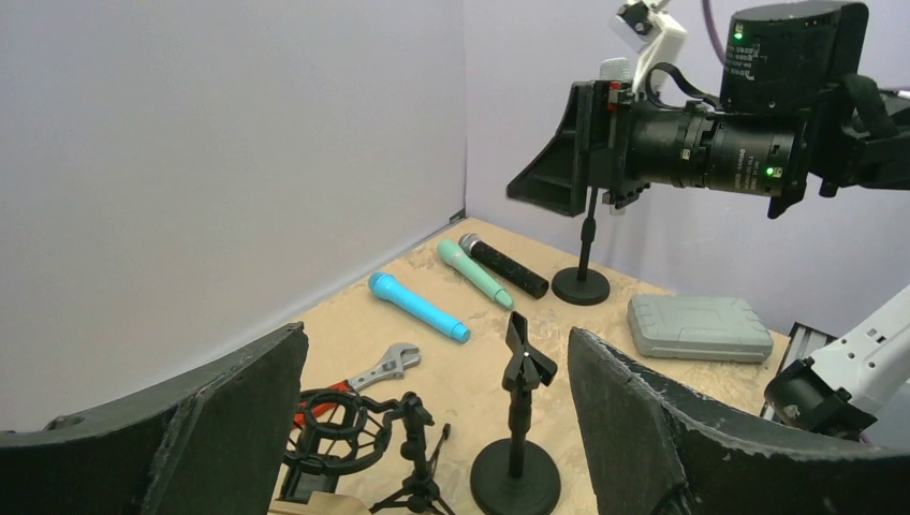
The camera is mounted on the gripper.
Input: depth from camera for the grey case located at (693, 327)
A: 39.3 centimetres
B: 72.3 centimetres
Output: B
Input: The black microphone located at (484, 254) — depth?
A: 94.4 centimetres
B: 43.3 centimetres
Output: A
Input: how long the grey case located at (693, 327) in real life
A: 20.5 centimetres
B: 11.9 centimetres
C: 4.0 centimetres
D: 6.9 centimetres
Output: A
